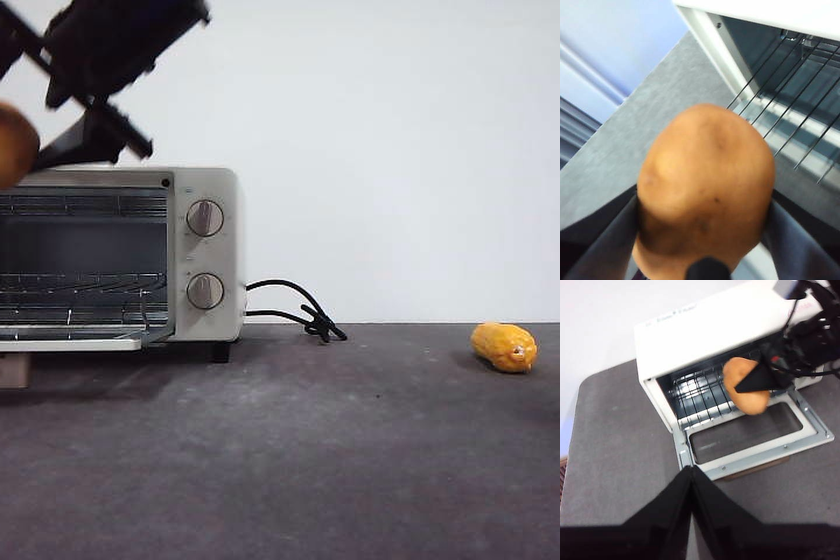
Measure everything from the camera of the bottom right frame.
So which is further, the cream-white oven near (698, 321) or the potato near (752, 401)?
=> the cream-white oven
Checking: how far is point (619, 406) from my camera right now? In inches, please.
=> 30.6 inches
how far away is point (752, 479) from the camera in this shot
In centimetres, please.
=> 52.5 centimetres
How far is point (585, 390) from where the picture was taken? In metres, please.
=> 0.878 metres
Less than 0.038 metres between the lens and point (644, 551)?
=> nope
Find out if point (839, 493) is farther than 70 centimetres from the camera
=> nope
